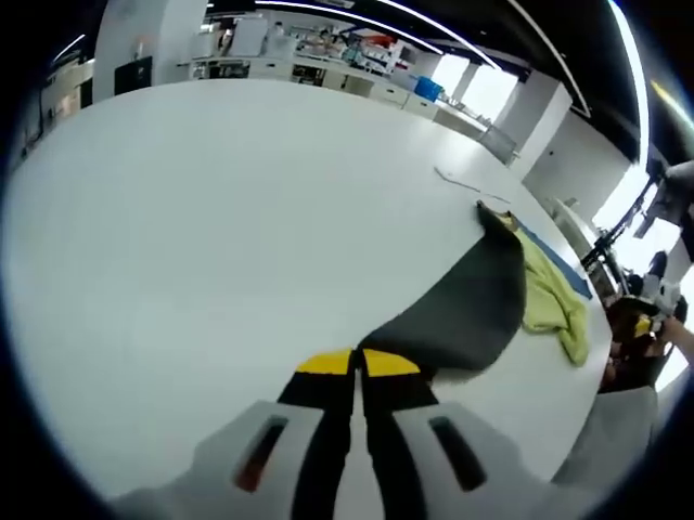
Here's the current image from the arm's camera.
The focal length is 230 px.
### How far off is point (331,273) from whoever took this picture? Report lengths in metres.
Around 0.20m.

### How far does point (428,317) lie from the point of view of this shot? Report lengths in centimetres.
Roughly 19cm from the viewpoint.

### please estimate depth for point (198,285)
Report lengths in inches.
It's about 6in away.

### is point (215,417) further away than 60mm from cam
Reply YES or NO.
YES

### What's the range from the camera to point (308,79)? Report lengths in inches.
Estimated at 143in.

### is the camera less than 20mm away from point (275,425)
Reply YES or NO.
NO

